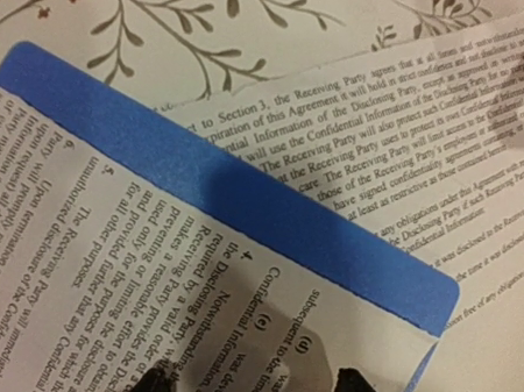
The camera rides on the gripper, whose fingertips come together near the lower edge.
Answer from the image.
[INFO] end effector tip to the printed page at (x=426, y=141) distance (cm): 9
